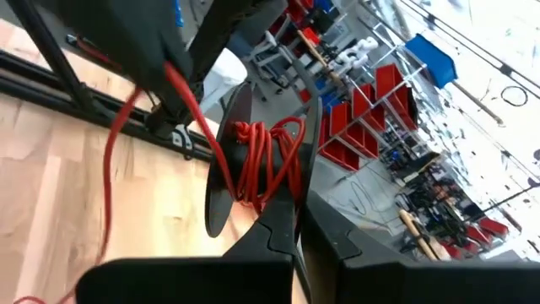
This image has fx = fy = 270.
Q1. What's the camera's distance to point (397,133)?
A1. It's roughly 370.3 centimetres from the lens.

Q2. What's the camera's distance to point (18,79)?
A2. It's roughly 42.6 centimetres from the lens.

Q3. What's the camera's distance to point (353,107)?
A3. It's roughly 318.0 centimetres from the lens.

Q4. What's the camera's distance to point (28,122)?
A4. It's roughly 40.8 centimetres from the lens.

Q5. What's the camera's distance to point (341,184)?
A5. It's roughly 415.8 centimetres from the lens.

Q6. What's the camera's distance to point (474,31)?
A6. It's roughly 366.7 centimetres from the lens.

